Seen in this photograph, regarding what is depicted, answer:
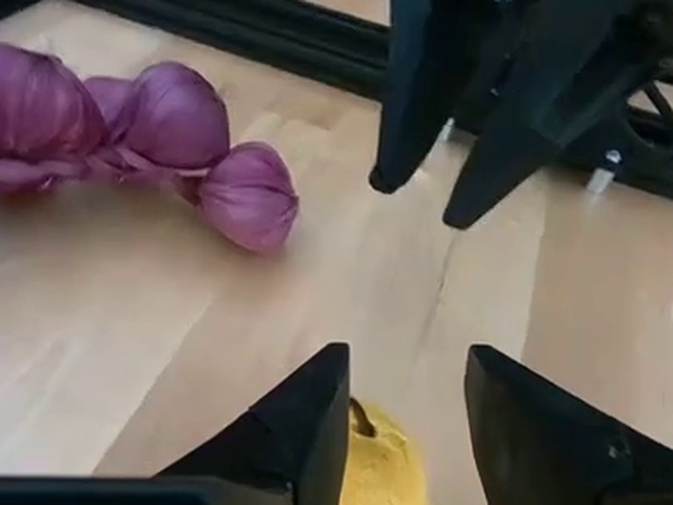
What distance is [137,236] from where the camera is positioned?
0.928ft

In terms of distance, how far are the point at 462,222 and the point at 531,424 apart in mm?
97

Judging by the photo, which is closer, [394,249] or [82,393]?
[82,393]

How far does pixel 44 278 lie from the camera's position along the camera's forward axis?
0.258 metres

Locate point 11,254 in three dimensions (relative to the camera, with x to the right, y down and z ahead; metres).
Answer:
(-0.151, 0.001, 0.265)

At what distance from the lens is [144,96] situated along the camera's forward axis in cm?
25.0

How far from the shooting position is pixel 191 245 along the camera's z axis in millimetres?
284

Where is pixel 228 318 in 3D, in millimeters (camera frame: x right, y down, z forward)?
(-49, 30, 255)

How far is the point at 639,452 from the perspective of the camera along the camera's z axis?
0.062 meters

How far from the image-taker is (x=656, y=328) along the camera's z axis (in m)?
0.280

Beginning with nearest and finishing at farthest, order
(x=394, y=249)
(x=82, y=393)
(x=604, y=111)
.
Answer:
(x=604, y=111), (x=82, y=393), (x=394, y=249)

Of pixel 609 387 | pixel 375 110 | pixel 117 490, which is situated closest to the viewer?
pixel 117 490

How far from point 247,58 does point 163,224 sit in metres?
0.183

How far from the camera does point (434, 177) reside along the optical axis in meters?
0.347

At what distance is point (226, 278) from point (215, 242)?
25 mm

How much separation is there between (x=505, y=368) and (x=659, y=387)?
210 millimetres

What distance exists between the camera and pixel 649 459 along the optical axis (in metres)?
0.060

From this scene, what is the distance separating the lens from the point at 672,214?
35.3cm

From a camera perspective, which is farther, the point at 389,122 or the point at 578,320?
the point at 578,320

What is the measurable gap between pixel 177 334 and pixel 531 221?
210mm

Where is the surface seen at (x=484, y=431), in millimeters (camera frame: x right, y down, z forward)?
(25, 30, 91)

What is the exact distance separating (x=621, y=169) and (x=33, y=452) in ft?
1.160

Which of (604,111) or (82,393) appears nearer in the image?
(604,111)
